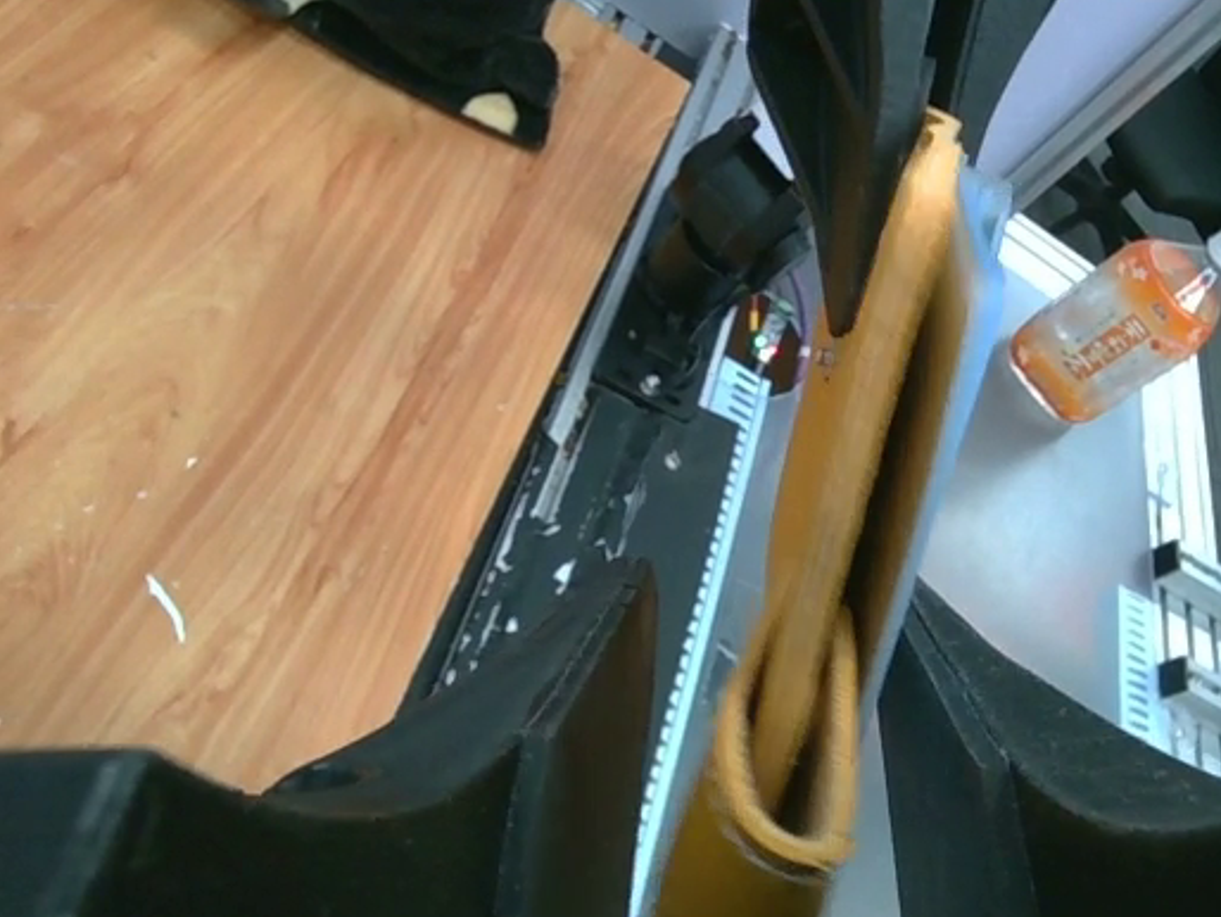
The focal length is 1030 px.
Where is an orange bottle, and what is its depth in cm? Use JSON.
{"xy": [1131, 319], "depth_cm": 77.6}
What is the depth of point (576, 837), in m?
0.081
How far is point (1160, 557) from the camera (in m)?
0.850
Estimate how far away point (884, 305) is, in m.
0.095
